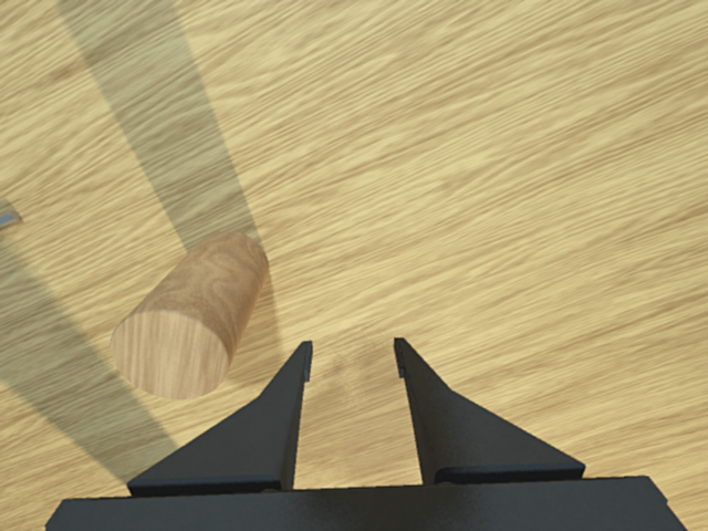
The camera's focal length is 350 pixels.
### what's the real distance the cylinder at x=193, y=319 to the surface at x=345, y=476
10.2 in

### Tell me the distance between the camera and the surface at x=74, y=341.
9.7 in

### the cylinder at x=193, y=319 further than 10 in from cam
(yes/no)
no

